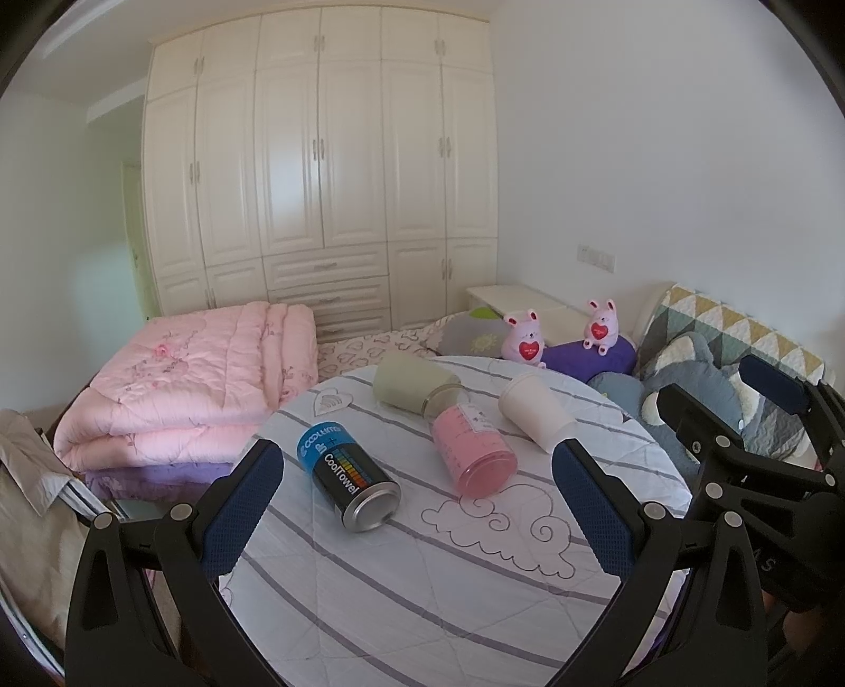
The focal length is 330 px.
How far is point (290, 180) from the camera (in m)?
1.63
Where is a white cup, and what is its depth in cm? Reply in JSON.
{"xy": [536, 412], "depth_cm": 35.5}
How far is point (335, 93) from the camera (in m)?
1.46
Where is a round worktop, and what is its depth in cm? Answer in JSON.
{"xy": [423, 582], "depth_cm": 21.8}
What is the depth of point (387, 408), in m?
0.45
